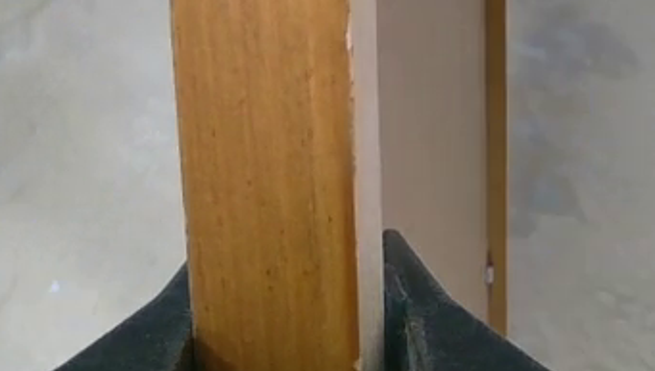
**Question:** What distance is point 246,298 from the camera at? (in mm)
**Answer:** 92 mm

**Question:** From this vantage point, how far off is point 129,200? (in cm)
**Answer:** 48 cm

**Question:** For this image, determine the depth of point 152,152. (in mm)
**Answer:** 478 mm

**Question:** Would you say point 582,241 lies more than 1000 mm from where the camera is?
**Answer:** no

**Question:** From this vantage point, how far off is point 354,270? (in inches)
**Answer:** 3 in

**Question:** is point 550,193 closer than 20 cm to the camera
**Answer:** no

